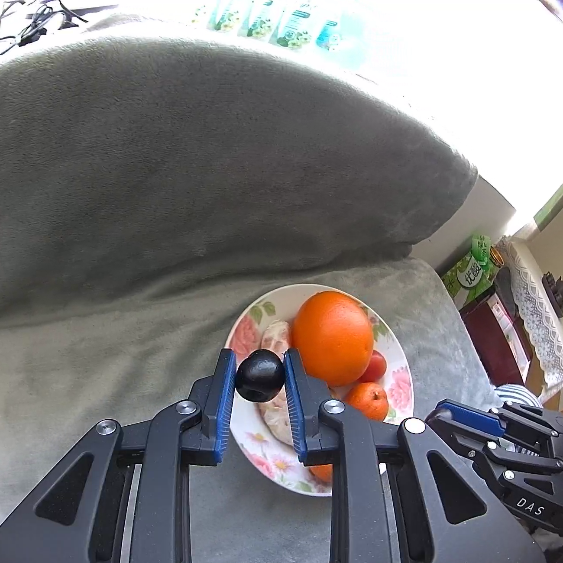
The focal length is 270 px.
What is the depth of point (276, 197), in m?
0.206
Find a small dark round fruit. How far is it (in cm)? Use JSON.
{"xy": [259, 382], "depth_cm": 11.1}
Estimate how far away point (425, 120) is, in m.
0.197
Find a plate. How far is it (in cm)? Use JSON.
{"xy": [273, 458], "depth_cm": 15.3}
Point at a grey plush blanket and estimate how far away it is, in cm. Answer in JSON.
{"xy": [150, 176], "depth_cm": 14.7}
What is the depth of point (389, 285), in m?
0.325
